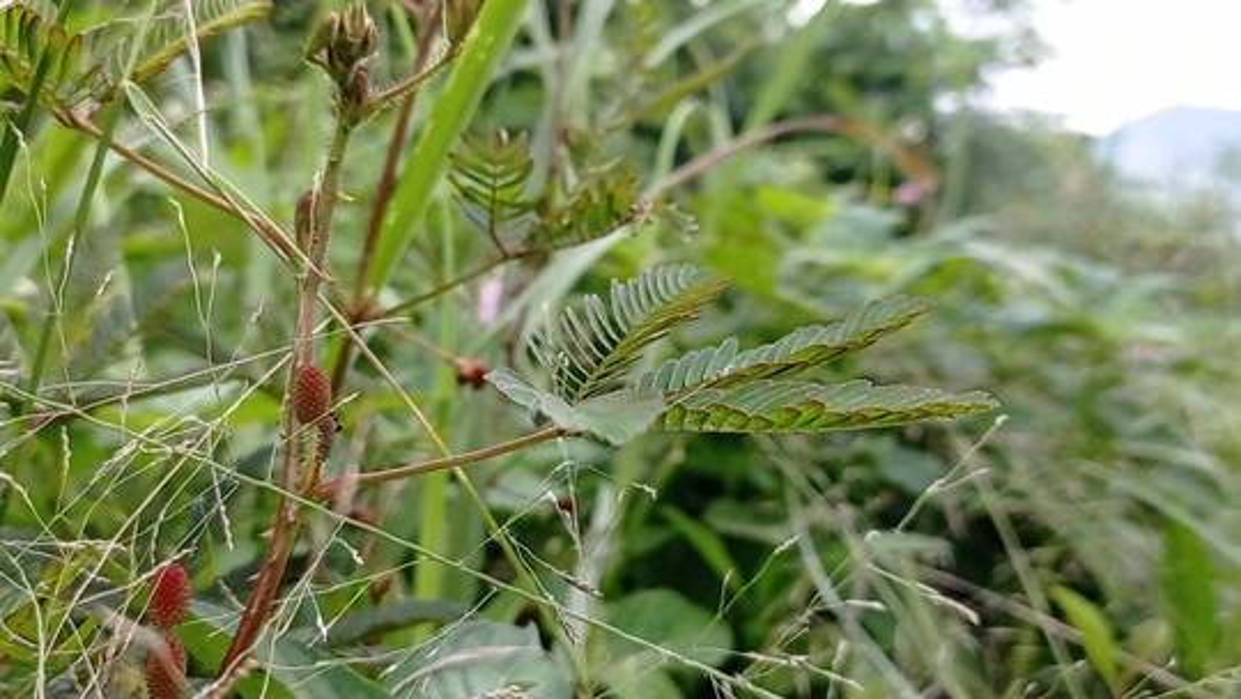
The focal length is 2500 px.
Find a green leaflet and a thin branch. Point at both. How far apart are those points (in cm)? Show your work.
Green leaflet: pixel (814, 408), depth ≈ 36.4 cm
Thin branch: pixel (288, 421), depth ≈ 38.5 cm
Offset in the image plane ≈ 8.0 cm
Depth offset = 38.5 − 36.4 = 2.1 cm
Straight-line distance = √(offset in the image plane² + depth offset²) = √(8.0² + 2.1²) = 8.3 cm
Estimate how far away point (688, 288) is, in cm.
39.5
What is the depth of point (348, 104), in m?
0.390
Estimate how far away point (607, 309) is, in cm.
39.8
